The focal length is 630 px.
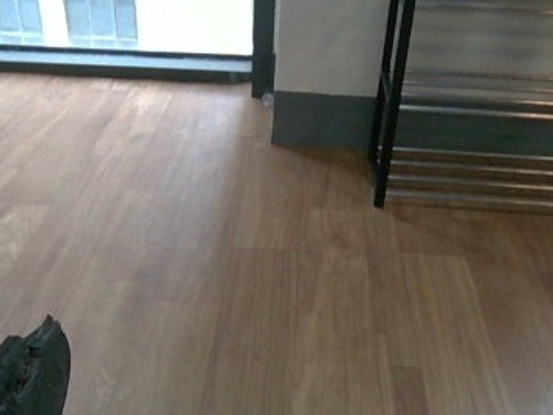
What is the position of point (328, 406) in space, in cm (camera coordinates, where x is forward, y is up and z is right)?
(71.5, -22.8, 5.9)

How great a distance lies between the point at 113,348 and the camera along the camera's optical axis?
783mm

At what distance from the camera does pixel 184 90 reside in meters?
1.506

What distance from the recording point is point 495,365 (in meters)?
0.772

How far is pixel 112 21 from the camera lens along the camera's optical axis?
1606 mm

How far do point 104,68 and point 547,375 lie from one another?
125.1cm

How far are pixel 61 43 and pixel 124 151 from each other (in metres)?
0.597

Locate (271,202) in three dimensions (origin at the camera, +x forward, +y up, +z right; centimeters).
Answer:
(108.3, 0.8, -0.9)

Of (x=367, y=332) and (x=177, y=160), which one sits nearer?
(x=367, y=332)

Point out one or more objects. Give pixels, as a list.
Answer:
- whole rack (544, 94)

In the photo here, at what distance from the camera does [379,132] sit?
1.208 meters

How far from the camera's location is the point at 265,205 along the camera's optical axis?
1.073m

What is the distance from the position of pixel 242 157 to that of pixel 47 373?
3.739ft

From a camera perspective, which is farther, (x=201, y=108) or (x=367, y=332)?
(x=201, y=108)

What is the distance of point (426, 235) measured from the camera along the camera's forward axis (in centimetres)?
100.9

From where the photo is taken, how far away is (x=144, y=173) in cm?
116.1

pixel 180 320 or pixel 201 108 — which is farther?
pixel 201 108

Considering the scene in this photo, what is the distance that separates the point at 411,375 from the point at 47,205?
664 mm
